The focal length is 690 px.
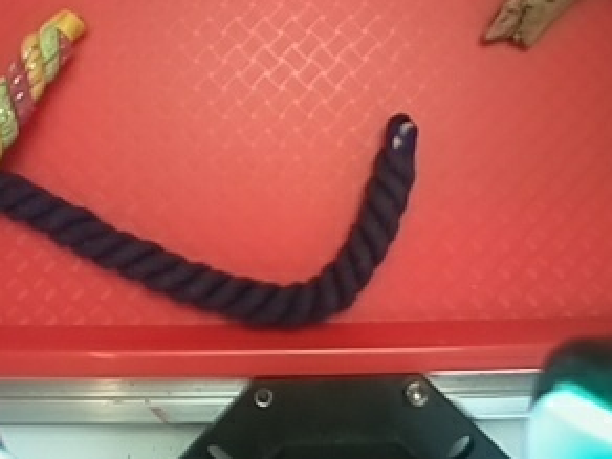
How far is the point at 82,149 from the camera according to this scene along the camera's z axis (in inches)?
10.73

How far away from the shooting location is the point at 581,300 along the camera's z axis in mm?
281

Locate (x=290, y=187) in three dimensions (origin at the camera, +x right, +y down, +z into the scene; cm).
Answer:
(-0.6, -1.7, 27.6)

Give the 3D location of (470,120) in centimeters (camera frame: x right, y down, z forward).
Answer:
(6.6, -4.4, 27.9)

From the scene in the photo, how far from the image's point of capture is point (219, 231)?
275 millimetres

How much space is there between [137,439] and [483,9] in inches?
8.75

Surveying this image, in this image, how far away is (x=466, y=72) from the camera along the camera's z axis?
279 mm

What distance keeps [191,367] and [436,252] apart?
4.17 inches

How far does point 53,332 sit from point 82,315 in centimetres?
1.3

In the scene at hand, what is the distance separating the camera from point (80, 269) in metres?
0.273

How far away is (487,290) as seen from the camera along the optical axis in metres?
0.279

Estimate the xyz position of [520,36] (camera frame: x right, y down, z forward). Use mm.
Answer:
(87, -78, 276)

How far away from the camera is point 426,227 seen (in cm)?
27.8

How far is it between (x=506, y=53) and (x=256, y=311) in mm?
145

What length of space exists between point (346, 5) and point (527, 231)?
0.117 meters

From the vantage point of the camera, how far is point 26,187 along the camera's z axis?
0.876 feet

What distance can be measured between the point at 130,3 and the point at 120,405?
6.35 inches

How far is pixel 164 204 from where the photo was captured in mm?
274
